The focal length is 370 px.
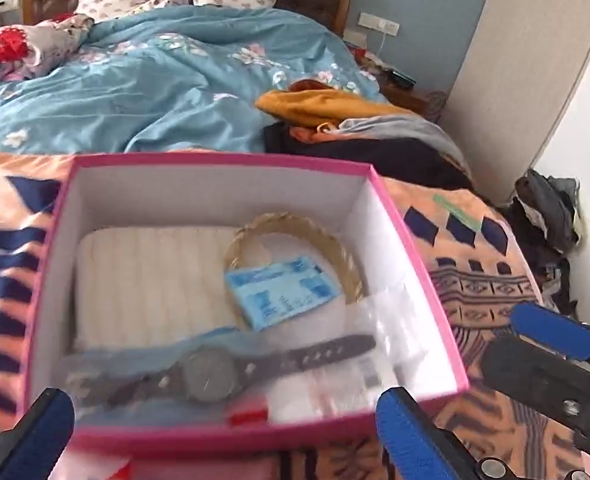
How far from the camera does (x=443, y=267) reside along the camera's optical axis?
1.502ft

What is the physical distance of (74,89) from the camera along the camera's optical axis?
699 millimetres

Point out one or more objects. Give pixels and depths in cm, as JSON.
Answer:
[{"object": "bed", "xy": [104, 116], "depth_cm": 62.6}, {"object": "pink box", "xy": [383, 253], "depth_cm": 35.5}]

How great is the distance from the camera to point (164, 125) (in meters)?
0.66

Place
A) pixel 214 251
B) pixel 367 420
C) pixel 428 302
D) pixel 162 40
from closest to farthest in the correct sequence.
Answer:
pixel 367 420 → pixel 428 302 → pixel 214 251 → pixel 162 40

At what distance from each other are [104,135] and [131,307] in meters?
0.46

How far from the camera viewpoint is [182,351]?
0.26 m

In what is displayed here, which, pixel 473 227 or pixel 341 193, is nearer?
pixel 341 193

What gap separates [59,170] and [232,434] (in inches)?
16.87

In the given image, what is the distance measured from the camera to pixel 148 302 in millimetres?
296

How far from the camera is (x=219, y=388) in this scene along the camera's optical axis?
9.60 inches

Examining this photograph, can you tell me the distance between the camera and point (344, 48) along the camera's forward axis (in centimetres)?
149.3

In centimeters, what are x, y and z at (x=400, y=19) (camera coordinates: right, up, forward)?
(67.5, 129.5, 183.0)

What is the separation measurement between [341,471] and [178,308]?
7.88 inches

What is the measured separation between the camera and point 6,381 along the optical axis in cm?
22.2

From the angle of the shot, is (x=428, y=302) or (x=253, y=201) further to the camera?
(x=253, y=201)

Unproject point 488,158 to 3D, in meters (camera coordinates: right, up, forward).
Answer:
(1.121, 0.489, 1.877)

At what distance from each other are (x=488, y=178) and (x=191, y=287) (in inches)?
79.18
